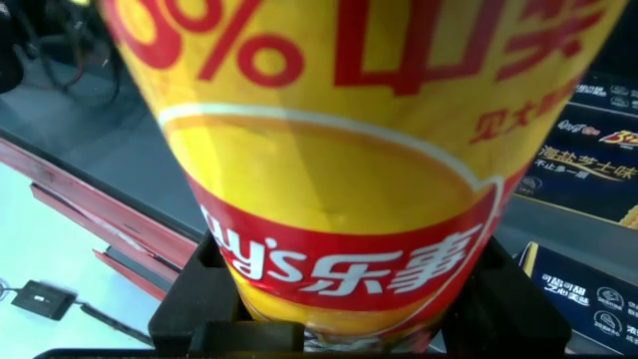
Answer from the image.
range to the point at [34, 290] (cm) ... 123
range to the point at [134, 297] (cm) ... 119
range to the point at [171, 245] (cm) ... 33
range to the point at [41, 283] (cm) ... 124
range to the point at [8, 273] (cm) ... 128
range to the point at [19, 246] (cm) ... 135
